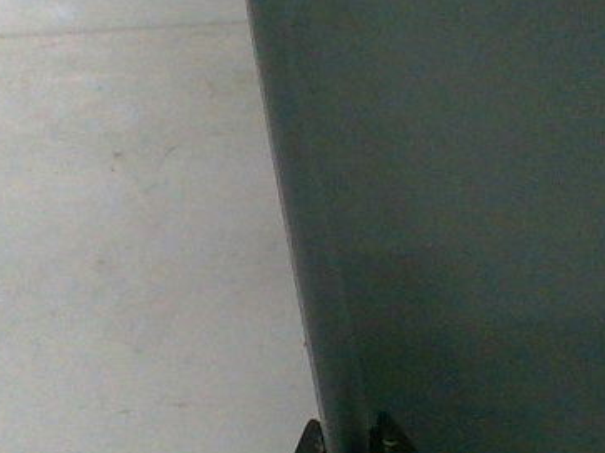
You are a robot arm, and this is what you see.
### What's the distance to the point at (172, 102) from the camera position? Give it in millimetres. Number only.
279

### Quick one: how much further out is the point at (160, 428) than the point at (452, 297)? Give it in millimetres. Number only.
67

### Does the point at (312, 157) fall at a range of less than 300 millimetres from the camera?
yes

